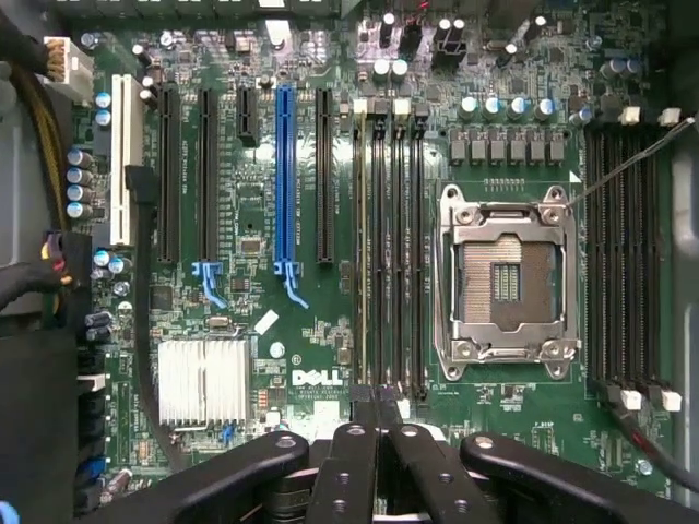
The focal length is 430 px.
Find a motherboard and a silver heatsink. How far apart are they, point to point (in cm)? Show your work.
Motherboard: at (375, 218), depth ≈ 22.7 cm
Silver heatsink: at (202, 373), depth ≈ 22.0 cm
Gap in the image plane ≈ 12.0 cm
Depth gap = 22.7 − 22.0 = 0.7 cm
Straight-line distance = √(gap in the image plane² + depth gap²) = √(12.0² + 0.7²) = 12.0 cm
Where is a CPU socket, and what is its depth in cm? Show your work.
Position in the image: (506, 261)
Opposite edges: (506, 203), (506, 362)
Size in the image = 362 − 203 = 159 px
True size ≈ 8.3 cm
Depth = focal length × true size ÷ size in the image = 430 × 8.3 ÷ 159 = 22.4 cm
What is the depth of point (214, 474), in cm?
8.5
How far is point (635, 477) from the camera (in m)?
0.229
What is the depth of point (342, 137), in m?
0.229
